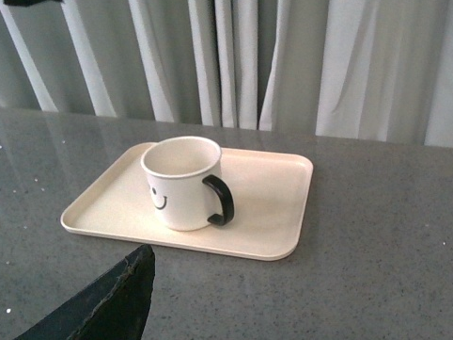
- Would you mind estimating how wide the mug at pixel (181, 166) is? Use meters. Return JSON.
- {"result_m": 0.086}
